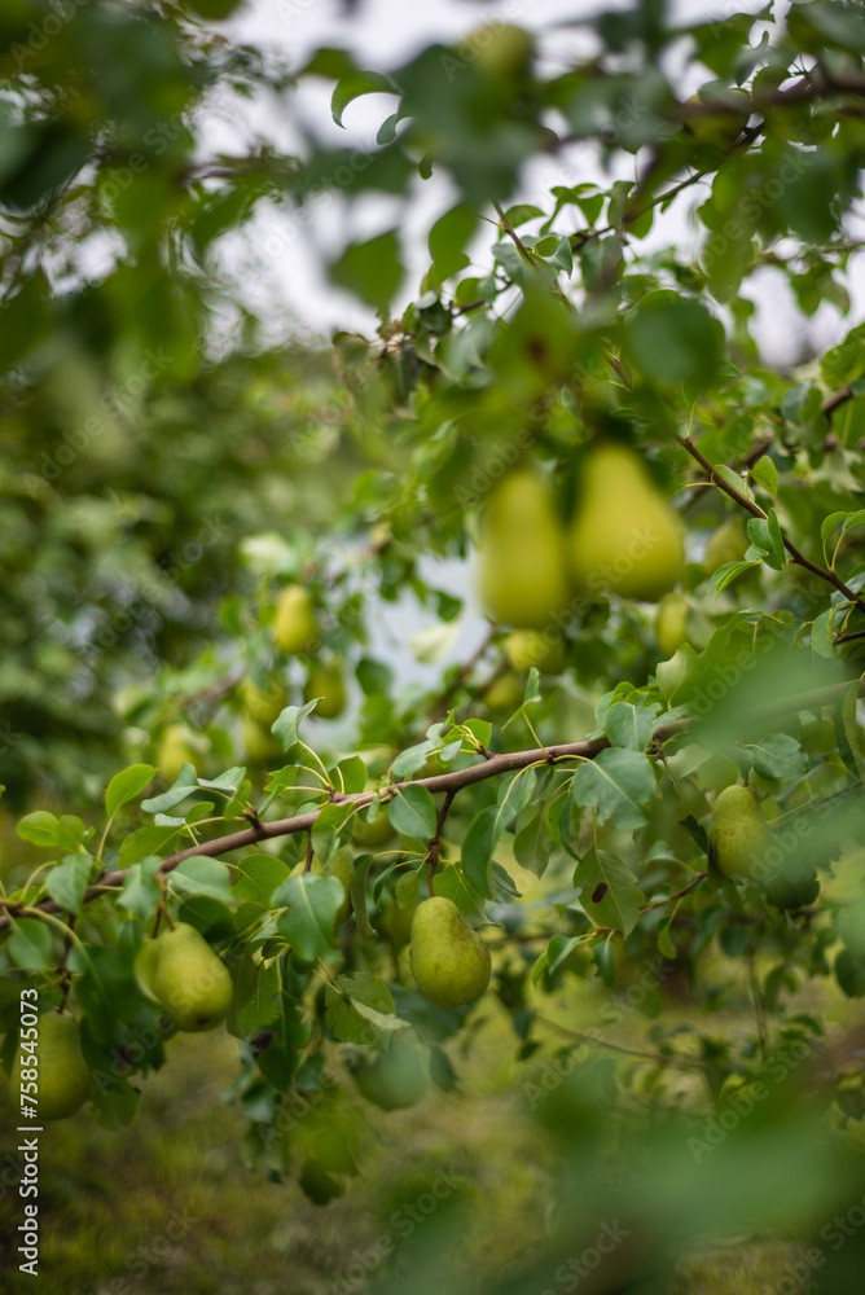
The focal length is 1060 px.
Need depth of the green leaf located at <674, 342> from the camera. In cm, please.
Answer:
45.3
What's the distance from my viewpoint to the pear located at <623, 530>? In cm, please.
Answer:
59.8
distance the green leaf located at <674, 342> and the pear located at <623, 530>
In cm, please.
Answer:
15.9
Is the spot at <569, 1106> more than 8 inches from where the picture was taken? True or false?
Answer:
True
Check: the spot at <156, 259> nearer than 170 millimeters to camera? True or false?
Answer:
False
